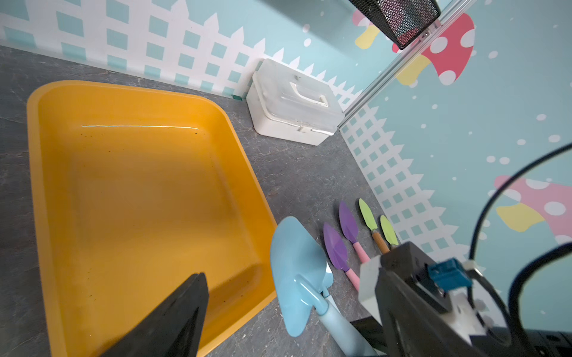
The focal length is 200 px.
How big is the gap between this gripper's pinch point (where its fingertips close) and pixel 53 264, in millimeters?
247

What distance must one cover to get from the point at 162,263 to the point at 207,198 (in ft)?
0.376

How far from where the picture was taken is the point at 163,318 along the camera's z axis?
0.222 ft

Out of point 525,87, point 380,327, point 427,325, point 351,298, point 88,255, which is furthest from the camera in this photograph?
point 525,87

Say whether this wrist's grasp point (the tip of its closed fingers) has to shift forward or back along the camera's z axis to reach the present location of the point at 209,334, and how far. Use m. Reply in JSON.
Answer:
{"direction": "forward", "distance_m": 0.137}

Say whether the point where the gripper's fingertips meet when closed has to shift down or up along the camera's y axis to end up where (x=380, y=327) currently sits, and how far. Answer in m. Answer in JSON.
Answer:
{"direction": "down", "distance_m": 0.090}

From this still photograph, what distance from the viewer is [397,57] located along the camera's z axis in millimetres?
735

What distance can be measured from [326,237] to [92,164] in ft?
1.447

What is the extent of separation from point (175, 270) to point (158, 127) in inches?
9.52

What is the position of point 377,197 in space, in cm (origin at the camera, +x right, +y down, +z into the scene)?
(36.5, 9.4, 82.8)

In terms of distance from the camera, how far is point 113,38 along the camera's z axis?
374mm

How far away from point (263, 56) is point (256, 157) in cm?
25.5

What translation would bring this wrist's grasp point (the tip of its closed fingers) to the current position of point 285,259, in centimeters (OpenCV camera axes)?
(-0.3, 2.0, 8.0)

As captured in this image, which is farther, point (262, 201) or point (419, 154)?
point (419, 154)

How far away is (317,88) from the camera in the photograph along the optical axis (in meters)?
0.584

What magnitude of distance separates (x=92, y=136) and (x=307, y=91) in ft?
1.476

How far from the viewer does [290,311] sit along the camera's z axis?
0.551ft

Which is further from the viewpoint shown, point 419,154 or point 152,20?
point 419,154

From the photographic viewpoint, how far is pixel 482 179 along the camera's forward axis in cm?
59.0

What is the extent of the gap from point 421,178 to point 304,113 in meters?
0.496

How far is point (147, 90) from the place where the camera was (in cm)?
32.0

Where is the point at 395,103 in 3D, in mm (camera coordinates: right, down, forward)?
(409, -254, 769)

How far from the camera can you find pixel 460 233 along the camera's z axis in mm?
631

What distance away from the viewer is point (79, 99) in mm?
273

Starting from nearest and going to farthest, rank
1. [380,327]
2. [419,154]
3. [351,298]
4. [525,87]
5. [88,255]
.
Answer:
[380,327]
[88,255]
[351,298]
[525,87]
[419,154]

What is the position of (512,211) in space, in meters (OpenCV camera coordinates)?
(0.614, 0.099, 0.546)

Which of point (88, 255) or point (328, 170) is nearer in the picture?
point (88, 255)
